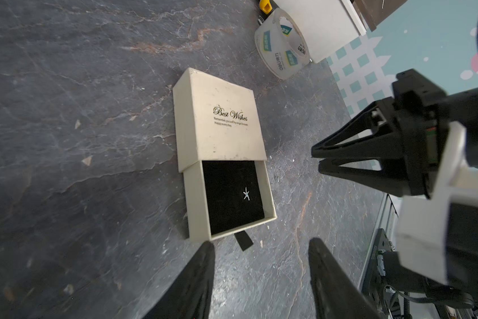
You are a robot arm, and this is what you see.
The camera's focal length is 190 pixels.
Are your fingers closer to the box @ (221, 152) or the tape roll? -> The box.
